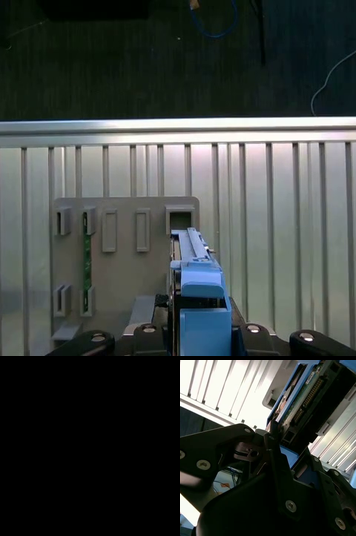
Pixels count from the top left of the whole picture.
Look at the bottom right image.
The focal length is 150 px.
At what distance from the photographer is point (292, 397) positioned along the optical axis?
0.149 metres

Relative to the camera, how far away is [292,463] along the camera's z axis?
0.140 meters

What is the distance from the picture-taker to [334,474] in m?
0.119

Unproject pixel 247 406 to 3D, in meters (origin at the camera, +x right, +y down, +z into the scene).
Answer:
(-0.057, -0.117, 0.410)

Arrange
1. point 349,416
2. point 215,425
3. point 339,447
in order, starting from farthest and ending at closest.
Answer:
1. point 215,425
2. point 339,447
3. point 349,416

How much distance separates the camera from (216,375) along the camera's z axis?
373 millimetres

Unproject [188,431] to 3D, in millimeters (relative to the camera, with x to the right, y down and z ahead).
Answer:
(-743, -153, 1386)

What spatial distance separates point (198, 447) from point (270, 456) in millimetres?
43

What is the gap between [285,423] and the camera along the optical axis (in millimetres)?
146

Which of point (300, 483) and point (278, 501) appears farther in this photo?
point (300, 483)

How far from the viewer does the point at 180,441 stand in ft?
0.261

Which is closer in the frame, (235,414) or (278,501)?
(278,501)

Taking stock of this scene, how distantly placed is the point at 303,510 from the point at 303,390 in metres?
0.105

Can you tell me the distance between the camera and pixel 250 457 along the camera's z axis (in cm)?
11.3

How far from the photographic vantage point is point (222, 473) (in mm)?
1426

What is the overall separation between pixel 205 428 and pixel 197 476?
1.407 m

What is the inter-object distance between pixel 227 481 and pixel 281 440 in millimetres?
1427
